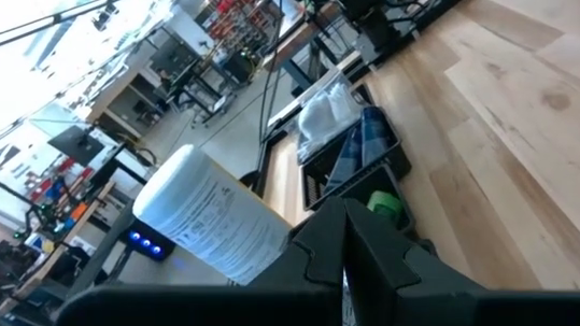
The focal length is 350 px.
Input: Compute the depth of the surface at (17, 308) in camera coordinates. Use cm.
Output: Maybe 280 centimetres.
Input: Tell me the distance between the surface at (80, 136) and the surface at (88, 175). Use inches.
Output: Best guess: 20 inches.
